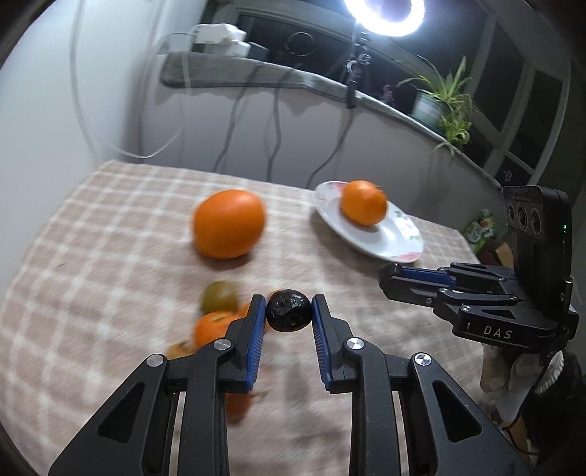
Camera-to-small dark round fruit located at (288, 309) range?
A: 11.2 centimetres
B: 6.4 centimetres
C: 19.7 centimetres
A
Tell me the distance from the camera to pixel (419, 121).
A: 32.6 centimetres
B: 51.2 centimetres
B
Taking depth into account, what's the distance between pixel (225, 391) and the small dark round fruit located at (288, 309)?
A: 9.3 centimetres
B: 3.3 centimetres
C: 15.8 centimetres
D: 5.5 centimetres
D
